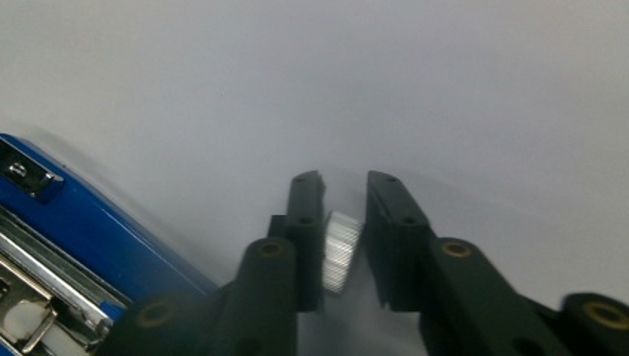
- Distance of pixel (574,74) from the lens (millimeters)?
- 131 millimeters
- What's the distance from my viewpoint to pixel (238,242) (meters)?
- 0.11 meters
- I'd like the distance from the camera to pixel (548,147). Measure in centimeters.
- 12 centimeters
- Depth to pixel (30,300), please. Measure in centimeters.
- 8 centimeters
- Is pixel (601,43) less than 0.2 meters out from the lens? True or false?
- true
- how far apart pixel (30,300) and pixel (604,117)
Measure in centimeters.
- 19 centimeters
